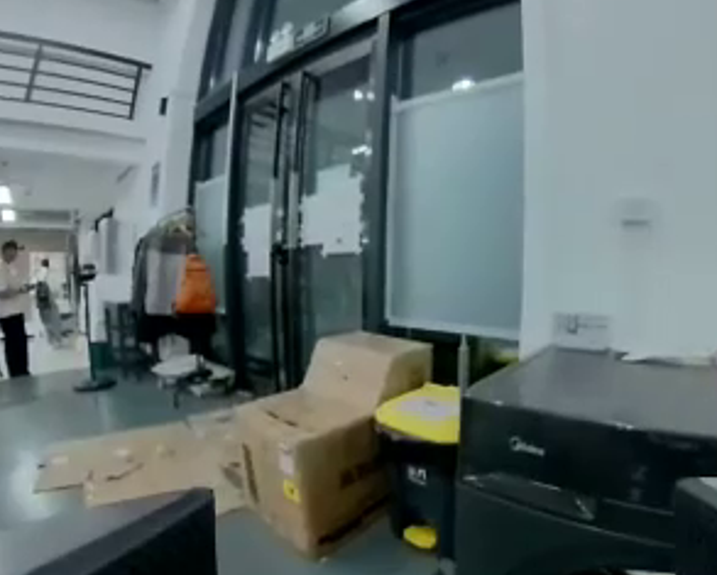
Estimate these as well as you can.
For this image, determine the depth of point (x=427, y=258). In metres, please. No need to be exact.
about 1.9 m
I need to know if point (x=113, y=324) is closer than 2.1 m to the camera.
no
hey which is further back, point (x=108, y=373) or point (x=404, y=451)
point (x=108, y=373)
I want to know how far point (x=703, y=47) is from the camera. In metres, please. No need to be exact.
about 0.7 m
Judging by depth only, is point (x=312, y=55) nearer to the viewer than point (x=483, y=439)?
no
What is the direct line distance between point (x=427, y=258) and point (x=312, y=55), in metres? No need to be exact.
about 1.7 m
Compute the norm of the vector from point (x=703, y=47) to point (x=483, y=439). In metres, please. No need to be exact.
about 1.3 m
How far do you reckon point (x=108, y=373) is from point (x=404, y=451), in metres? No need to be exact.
about 3.6 m
